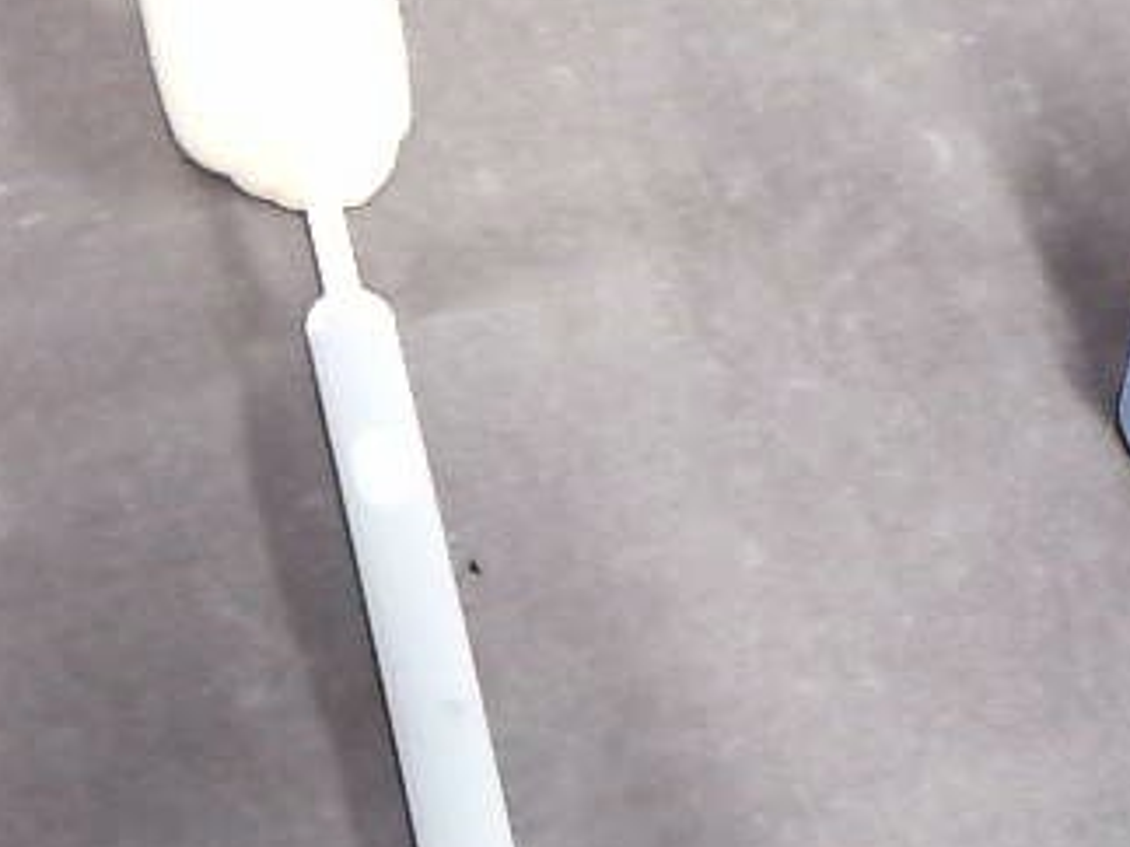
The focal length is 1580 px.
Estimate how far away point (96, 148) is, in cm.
36.9
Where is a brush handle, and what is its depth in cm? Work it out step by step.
Position in the image: (463, 834)
Edge pixels: (382, 680), (471, 661)
Span in pixels = sqrt((471 - 382)^2 + (680 - 661)^2) = 91 px
True span ≈ 1.8 cm
Distance from the camera = focal length * true span / span in pixels = 1580 * 1.8 / 91 = 31.3 cm
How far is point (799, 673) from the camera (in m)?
0.367
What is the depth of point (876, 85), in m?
0.448
